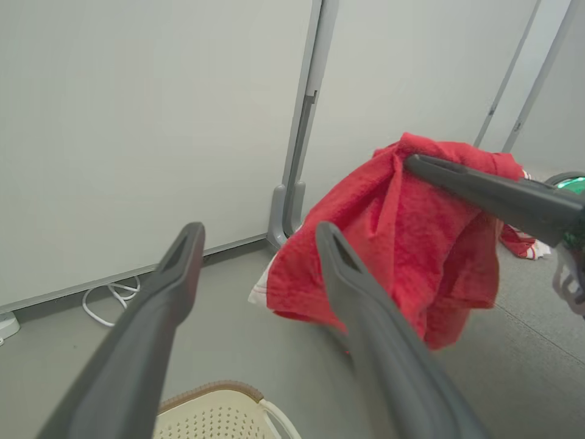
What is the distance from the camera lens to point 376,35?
0.795 meters

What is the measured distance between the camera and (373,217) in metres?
0.177

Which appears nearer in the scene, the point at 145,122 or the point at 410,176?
the point at 410,176

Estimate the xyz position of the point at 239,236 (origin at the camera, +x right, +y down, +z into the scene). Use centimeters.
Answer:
(-15.5, 5.0, 87.0)

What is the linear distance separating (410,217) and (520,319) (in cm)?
34.1

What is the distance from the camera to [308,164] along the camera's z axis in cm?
90.1

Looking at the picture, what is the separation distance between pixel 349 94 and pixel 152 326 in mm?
893

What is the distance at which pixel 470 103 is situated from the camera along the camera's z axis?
1.273m

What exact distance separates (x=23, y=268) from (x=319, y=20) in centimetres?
82.6

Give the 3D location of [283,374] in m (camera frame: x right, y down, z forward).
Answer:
(-0.018, 0.327, 0.637)

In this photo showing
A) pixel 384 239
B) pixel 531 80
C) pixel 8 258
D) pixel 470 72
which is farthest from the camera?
pixel 531 80

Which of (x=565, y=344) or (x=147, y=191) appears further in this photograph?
(x=147, y=191)

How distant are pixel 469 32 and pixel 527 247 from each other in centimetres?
90.9

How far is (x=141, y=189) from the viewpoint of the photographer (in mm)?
614

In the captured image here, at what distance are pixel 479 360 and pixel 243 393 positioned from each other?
326 millimetres

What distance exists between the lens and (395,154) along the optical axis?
0.175m

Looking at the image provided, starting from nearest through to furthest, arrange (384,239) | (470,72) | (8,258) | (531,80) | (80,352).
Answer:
(384,239) → (8,258) → (80,352) → (470,72) → (531,80)

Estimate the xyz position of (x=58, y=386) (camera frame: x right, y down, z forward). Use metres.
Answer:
(-0.433, 0.313, 0.519)

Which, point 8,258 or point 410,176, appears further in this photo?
point 8,258

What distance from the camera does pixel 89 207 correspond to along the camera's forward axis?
56.5cm

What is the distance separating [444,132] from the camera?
1264mm

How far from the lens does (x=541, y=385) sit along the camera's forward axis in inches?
14.24

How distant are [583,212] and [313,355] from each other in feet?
2.117
